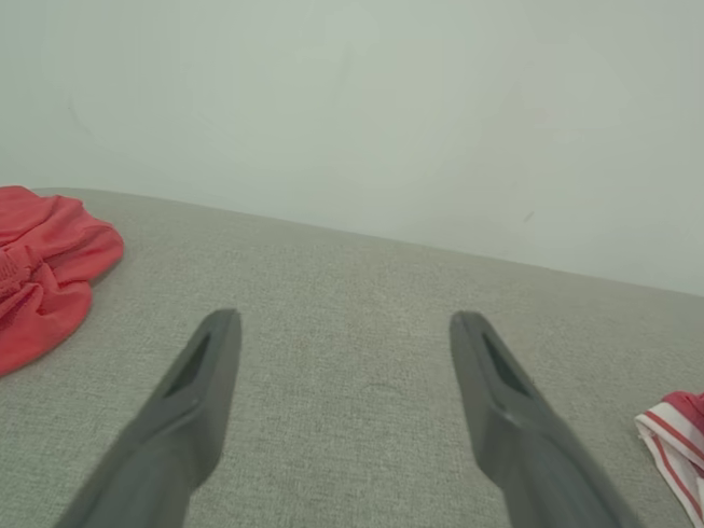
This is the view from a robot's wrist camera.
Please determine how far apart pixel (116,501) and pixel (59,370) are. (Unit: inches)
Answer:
9.1 inches.
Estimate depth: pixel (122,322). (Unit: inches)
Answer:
11.8 inches.
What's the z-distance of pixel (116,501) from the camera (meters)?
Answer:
0.062 meters.
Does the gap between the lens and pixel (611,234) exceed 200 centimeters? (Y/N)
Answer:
N.
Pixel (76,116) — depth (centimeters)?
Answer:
63.1 centimeters.
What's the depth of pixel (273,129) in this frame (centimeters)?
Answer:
64.0 centimeters.
